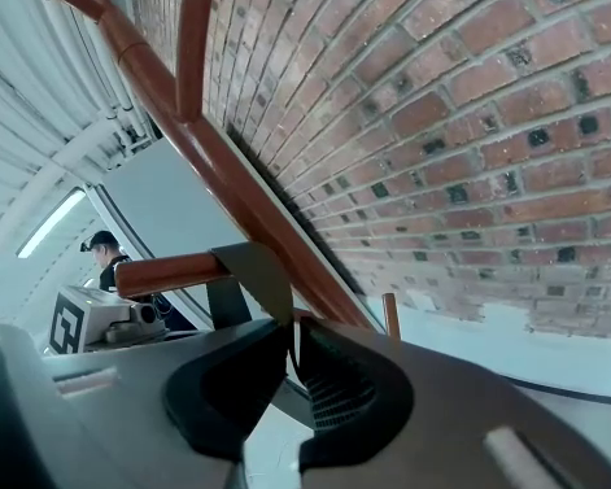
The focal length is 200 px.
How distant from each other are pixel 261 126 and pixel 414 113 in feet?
1.65

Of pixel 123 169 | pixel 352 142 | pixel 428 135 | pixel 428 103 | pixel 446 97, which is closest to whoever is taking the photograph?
pixel 446 97

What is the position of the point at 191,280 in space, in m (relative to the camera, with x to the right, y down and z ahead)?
(-0.069, 0.023, 0.108)

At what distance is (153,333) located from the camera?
6.36 inches

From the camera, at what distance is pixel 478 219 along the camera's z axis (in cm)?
32.3

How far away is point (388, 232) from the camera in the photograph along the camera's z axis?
0.56 metres

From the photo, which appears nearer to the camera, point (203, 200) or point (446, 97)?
point (446, 97)

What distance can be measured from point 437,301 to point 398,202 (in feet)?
1.36

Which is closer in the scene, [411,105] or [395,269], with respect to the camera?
[411,105]

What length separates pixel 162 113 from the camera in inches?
3.79

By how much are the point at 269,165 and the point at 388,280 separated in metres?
0.67

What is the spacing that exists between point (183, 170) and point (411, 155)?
2.268ft

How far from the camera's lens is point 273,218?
13.4cm

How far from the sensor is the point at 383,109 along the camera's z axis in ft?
1.00

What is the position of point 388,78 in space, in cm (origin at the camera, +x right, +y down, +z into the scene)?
(14.6, -28.0, 25.3)

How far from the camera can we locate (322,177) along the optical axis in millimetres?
583

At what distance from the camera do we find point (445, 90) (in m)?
0.21

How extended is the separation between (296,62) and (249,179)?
411 mm

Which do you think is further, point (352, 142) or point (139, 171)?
point (139, 171)

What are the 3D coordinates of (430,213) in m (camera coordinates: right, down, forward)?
(0.287, -0.067, 0.404)

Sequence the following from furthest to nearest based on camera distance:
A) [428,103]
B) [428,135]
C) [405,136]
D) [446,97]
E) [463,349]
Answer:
[463,349] > [405,136] > [428,135] > [428,103] > [446,97]

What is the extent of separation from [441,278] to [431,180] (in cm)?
32.7

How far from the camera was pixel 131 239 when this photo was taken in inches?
19.98
